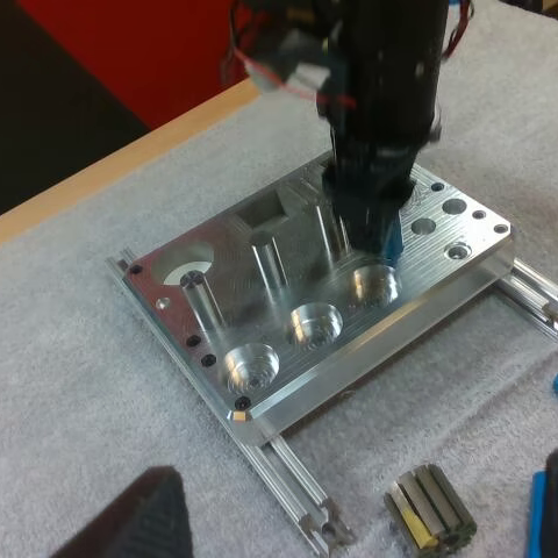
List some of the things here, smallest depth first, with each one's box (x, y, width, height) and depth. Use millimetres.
grooved metal cylinder: [384, 464, 93, 94], 391 mm
grooved metal cylinder: [180, 271, 44, 60], 448 mm
grooved metal cylinder: [251, 231, 36, 58], 464 mm
silver metal block: [123, 156, 392, 289], 478 mm

